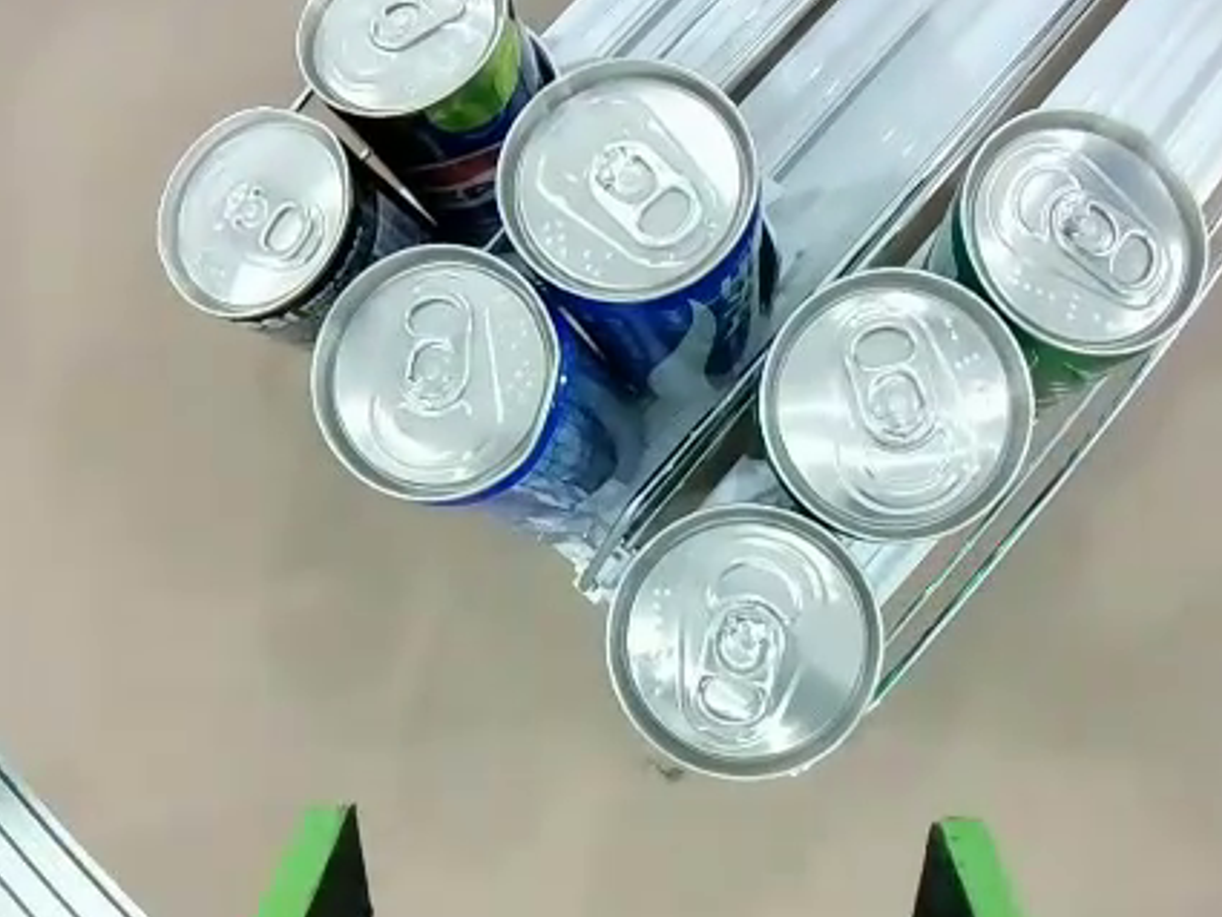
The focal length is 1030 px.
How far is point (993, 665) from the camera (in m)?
0.32
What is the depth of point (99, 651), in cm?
36.7
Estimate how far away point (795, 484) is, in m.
0.19
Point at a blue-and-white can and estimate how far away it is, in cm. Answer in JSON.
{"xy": [631, 176], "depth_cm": 19.3}
